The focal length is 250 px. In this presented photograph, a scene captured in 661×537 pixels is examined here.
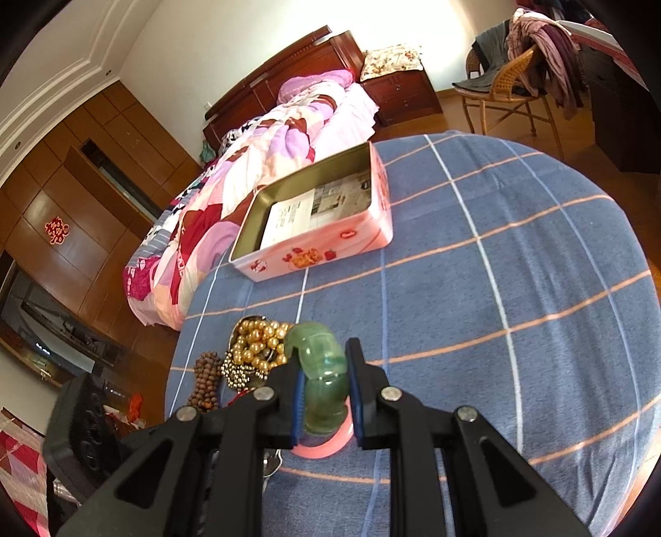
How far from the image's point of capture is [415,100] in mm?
1504

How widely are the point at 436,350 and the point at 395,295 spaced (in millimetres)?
61

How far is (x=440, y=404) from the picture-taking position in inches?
5.29

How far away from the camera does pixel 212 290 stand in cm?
37.2

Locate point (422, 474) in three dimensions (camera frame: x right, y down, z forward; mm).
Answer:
(23, 45, 43)

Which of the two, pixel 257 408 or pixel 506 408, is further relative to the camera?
pixel 506 408

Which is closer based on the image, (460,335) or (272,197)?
(460,335)

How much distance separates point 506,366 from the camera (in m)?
0.120

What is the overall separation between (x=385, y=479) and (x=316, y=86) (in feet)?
6.521

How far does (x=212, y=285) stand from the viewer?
14.96 inches

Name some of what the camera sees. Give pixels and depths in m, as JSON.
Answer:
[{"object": "pink rectangular tin", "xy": [330, 251], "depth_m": 0.261}]

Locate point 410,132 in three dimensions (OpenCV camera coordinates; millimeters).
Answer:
(649, -1109, 1568)

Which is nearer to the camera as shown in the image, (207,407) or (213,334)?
(207,407)

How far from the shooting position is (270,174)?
77.3cm

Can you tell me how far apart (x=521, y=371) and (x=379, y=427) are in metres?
0.114

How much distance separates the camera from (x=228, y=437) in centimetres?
5.6

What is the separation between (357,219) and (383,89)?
6.496ft

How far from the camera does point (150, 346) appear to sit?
6.417ft
